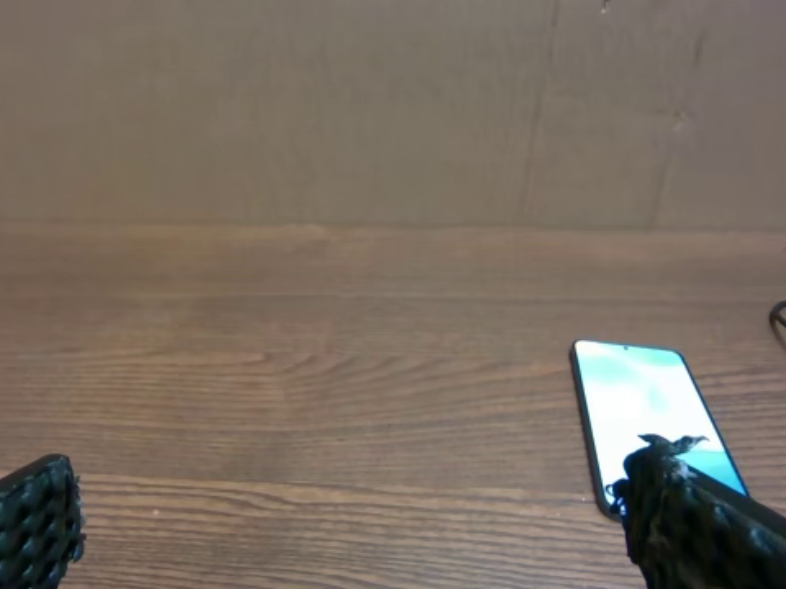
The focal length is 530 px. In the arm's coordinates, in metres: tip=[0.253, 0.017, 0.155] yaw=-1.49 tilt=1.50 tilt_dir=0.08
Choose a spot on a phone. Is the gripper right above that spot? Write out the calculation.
Phone: pixel (636, 383)
Where the gripper would land: below the picture
Offset right in the picture ≈ 0.203 m
Offset up in the picture ≈ 0.215 m
Picture right, in the arm's axes = (cos(yaw), sin(yaw)) = (cos(-1.49), sin(-1.49)) = (0.081, -0.997)
Picture up, in the arm's axes = (-sin(yaw), cos(yaw)) = (0.997, 0.081)
Move = offset right × picture right + offset up × picture up = 0.203 × (0.081, -0.997) + 0.215 × (0.997, 0.081) = (0.231, -0.185) m
Target = tip + move = (0.253, 0.017) + (0.231, -0.185) = (0.484, -0.168) m
Length of the move = √(0.231² + (-0.185)²) = 0.296 m
Lined up (within 0.02 m)? 0.296 ≥ 0.02, so no
